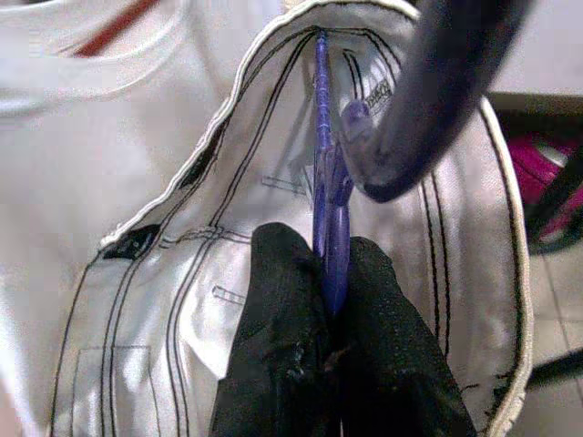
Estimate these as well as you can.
1. Point <375, 294> — depth? A rough figure will do. Tell me briefly.
0.07 m.
2. How far does point <396, 294> lie from the point of view of this shot? A rough figure will do. Answer in a sentence.
That's 0.07 m.
3. Which has the larger distance to the camera, point <376, 345> or point <428, 196>? Answer in a sentence.
It's point <428, 196>.
4. how far away is point <329, 259> from the camera in this shot
A rough figure will do. Tell me briefly.
0.07 m from the camera.
5. Which is farther from the spot the photo was taken from, point <288, 239> or point <370, 80>? Answer in a sentence.
Point <370, 80> is more distant.
